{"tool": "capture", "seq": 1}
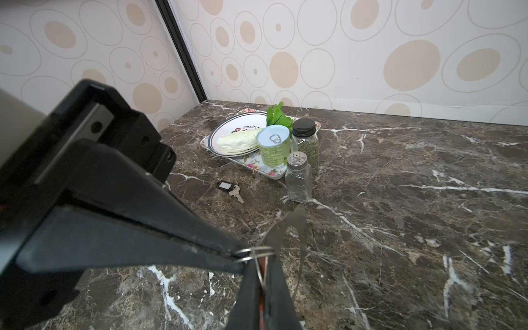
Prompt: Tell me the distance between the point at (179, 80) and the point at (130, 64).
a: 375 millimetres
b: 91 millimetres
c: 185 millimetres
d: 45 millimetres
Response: c

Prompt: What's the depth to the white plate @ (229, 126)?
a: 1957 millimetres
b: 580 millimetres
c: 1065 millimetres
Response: b

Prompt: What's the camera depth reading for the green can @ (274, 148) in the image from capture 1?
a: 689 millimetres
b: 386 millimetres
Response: b

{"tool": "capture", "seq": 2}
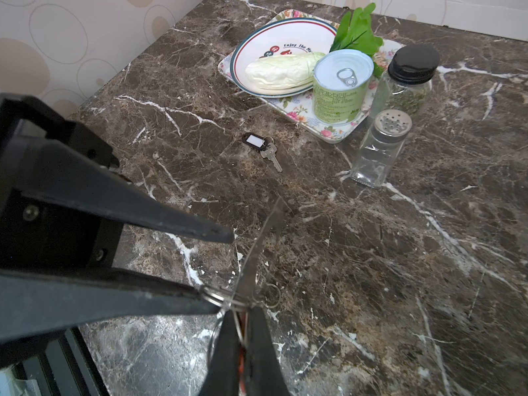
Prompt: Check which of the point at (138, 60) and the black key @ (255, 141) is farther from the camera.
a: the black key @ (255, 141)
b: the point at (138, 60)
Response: b

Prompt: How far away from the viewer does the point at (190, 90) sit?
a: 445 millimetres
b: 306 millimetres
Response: a

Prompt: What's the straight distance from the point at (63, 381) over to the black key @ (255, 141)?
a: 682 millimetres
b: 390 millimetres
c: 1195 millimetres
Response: b

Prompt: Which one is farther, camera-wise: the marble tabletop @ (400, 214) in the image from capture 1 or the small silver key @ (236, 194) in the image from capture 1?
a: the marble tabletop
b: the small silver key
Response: b

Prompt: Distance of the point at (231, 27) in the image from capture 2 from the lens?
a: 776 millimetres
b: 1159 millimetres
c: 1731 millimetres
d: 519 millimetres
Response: d

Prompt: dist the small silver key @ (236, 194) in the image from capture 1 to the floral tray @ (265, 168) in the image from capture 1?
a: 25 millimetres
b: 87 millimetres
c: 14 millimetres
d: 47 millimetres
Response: b

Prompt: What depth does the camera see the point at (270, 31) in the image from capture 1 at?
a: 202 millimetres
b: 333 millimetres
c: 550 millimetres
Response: c

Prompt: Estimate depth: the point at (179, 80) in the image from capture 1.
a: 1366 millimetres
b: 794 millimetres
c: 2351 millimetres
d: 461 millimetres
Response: b

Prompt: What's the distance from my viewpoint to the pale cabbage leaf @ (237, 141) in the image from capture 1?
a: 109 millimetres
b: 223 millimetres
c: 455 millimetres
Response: c

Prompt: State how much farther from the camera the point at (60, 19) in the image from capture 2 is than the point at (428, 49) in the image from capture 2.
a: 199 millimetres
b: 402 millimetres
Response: a

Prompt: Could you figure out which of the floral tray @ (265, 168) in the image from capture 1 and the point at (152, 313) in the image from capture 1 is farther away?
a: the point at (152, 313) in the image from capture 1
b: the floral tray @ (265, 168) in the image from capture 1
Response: b

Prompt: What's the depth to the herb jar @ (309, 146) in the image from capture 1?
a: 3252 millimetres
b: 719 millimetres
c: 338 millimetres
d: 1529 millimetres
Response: c

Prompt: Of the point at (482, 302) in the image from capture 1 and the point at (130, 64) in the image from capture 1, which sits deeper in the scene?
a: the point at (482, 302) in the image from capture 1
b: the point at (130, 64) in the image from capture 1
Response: b

